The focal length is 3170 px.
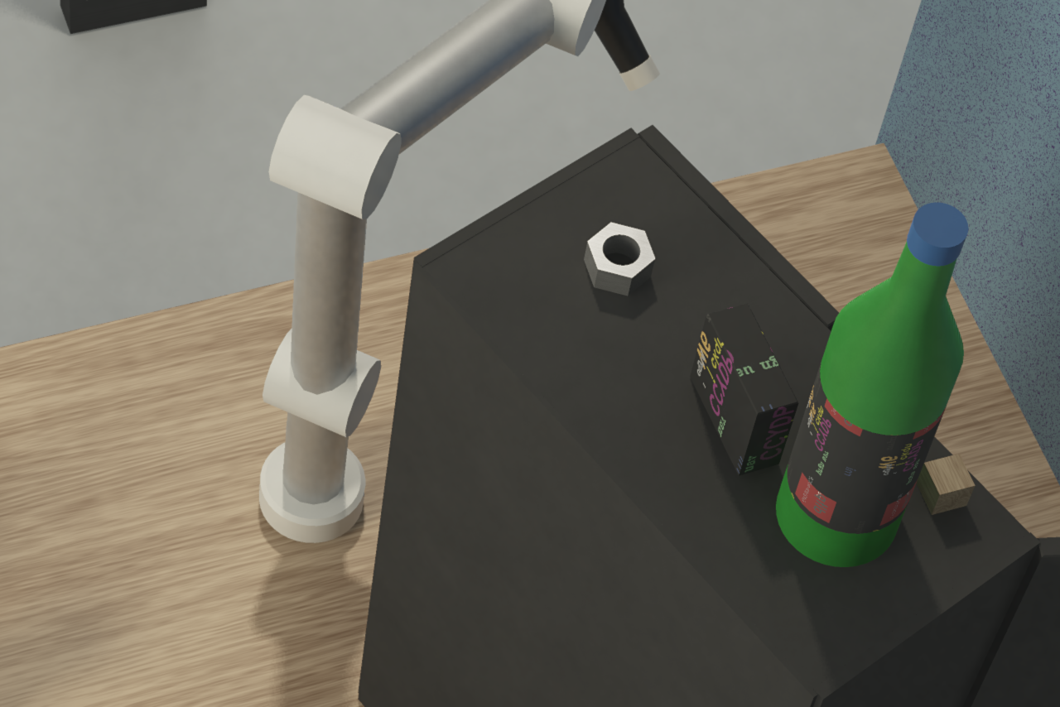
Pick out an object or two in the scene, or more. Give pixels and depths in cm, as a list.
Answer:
- cube (945, 483): 193.9 cm
- bottle (877, 402): 177.8 cm

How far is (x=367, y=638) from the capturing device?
7.949ft

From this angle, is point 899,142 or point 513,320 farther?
point 899,142

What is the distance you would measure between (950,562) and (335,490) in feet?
2.456

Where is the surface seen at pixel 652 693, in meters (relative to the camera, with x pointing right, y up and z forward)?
(0.079, -0.220, 2.055)

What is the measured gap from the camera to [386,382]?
267.7cm

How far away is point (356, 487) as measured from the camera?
2575 mm

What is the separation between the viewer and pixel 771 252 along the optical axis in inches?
80.84

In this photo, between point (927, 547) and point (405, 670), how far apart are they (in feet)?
1.892

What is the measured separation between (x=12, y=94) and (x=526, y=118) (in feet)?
2.051

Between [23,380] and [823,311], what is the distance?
86.3 centimetres

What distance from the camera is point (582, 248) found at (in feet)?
6.690

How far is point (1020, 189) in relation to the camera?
2629mm

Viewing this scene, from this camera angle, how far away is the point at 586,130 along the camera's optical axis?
389.8cm

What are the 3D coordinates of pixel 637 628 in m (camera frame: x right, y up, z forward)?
(0.068, -0.176, 2.023)

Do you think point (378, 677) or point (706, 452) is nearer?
point (706, 452)

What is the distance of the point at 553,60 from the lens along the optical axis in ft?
12.971

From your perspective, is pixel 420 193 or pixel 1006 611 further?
pixel 420 193
